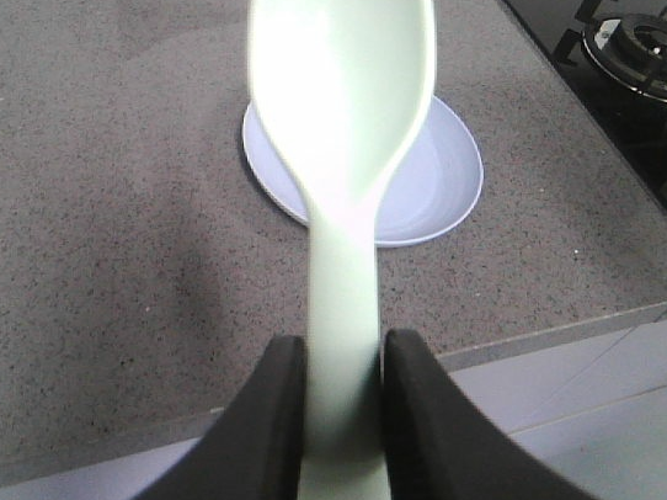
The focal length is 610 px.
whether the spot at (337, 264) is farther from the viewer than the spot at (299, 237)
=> No
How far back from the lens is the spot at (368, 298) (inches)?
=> I'd estimate 4.6 in.
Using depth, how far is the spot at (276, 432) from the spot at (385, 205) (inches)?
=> 18.3 in
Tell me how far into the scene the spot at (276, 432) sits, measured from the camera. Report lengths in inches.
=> Around 3.2 in.
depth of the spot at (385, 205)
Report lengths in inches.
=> Estimated at 21.2 in.
